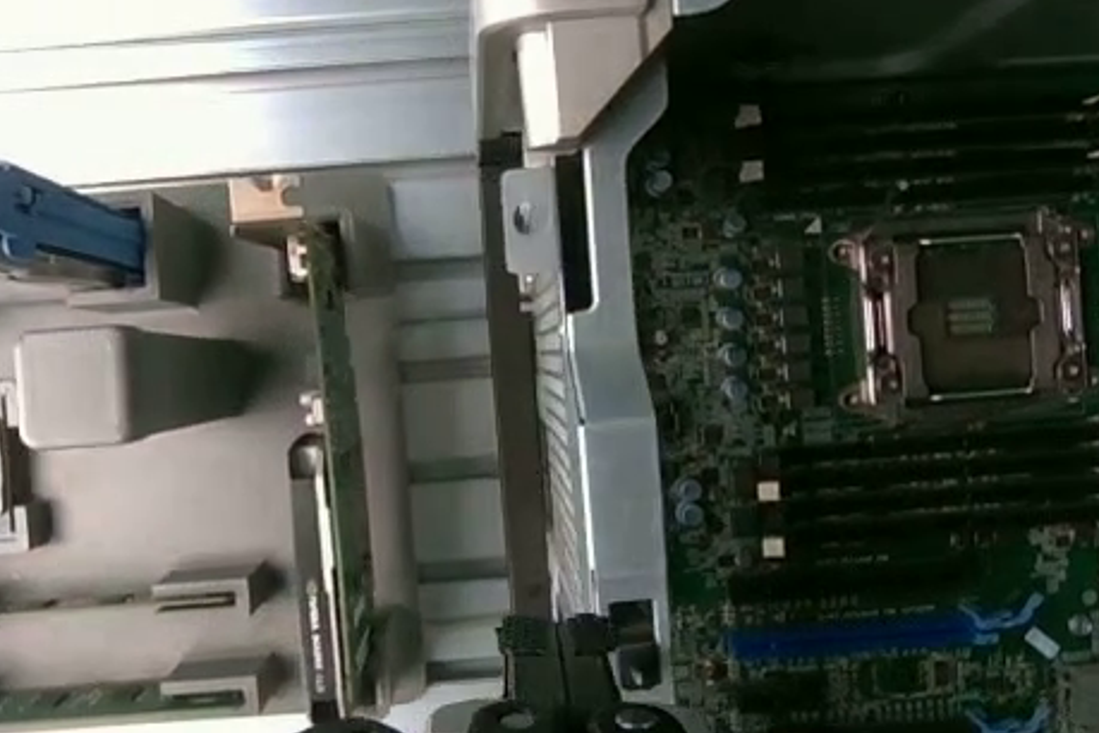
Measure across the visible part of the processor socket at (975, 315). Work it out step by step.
True span ≈ 8.5 cm
Edge pixels: (861, 324), (1081, 307)
Apparent span = √((1081 − 861)² + (324 − 307)²) = 221 px
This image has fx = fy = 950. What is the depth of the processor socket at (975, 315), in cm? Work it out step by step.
Depth = focal length × true span ÷ apparent span = 950 × 8.5 ÷ 221 = 36.5 cm
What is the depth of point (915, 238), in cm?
35.5
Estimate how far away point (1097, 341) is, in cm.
35.7
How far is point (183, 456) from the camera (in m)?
0.361
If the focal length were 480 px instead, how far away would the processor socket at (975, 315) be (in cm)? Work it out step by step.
Depth = focal length × true span ÷ apparent span = 480 × 8.5 ÷ 221 = 18.5 cm
